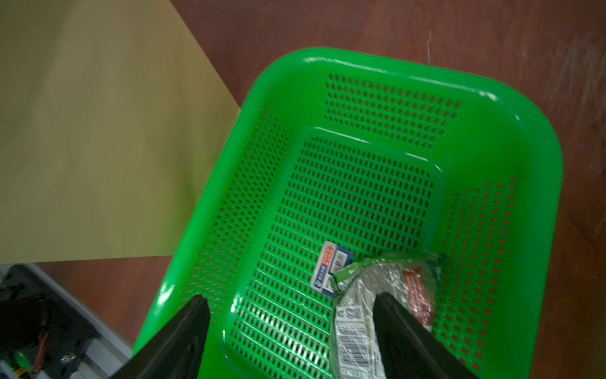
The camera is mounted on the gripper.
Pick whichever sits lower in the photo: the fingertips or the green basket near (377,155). The fingertips.
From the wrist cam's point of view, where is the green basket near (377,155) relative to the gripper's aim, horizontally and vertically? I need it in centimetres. 10.3 cm right, 0.1 cm up.
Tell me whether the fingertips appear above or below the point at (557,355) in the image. Above.
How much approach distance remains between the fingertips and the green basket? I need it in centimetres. Roughly 19.4 cm.
